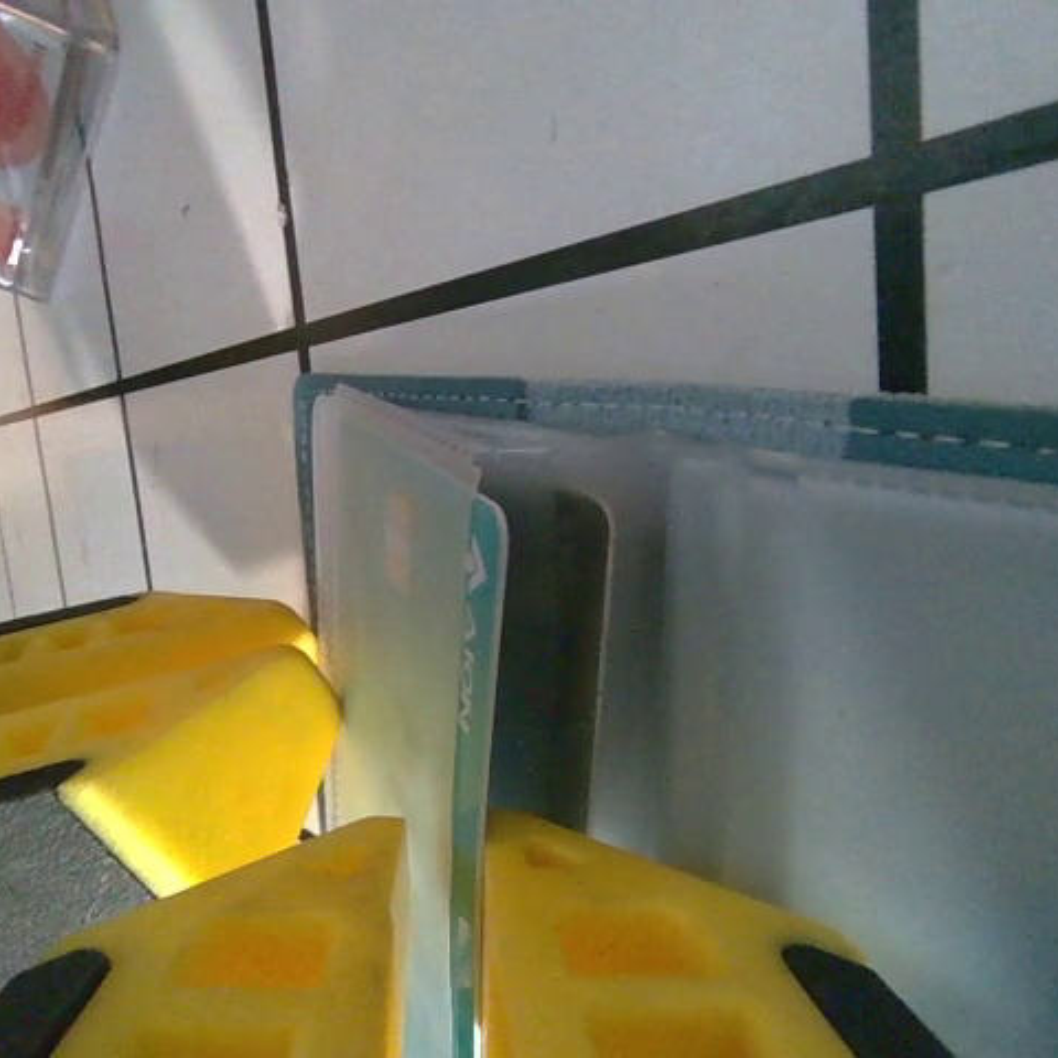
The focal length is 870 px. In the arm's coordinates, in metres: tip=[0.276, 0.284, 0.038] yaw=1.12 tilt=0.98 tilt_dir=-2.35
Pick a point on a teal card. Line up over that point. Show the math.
Teal card: pixel (483, 594)
Spot straight below the gripper: (437, 859)
Error right in the picture ≈ 0.012 m
Error up in the picture ≈ 0.031 m
Picture right, in the arm's axes = (cos(yaw), sin(yaw)) = (cos(1.12), sin(1.12)) = (0.436, 0.900)
Picture up, in the arm's axes = (-sin(yaw), cos(yaw)) = (-0.900, 0.436)
Move = error right × picture right + error up × picture up = 0.012 × (0.436, 0.900) + 0.031 × (-0.900, 0.436) = (-0.023, 0.024) m
Target = tip + move = (0.276, 0.284) + (-0.023, 0.024) = (0.253, 0.308) m
Length of the move = √((-0.023)² + 0.024²) = 0.033 m
Lined up already (within 0.02 m)? 0.033 ≥ 0.02, so no
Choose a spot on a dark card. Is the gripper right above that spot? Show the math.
Dark card: pixel (563, 640)
Spot straight below the gripper: (437, 859)
Error right in the picture ≈ 0.001 m
Error up in the picture ≈ 0.021 m
Picture right, in the arm's axes = (cos(yaw), sin(yaw)) = (cos(1.12), sin(1.12)) = (0.436, 0.900)
Picture up, in the arm's axes = (-sin(yaw), cos(yaw)) = (-0.900, 0.436)
Move = error right × picture right + error up × picture up = 0.001 × (0.436, 0.900) + 0.021 × (-0.900, 0.436) = (-0.018, 0.010) m
Target = tip + move = (0.276, 0.284) + (-0.018, 0.010) = (0.258, 0.294) m
Length of the move = √((-0.018)² + 0.010²) = 0.021 m
Lined up (within 0.02 m)? 0.021 ≥ 0.02, so no
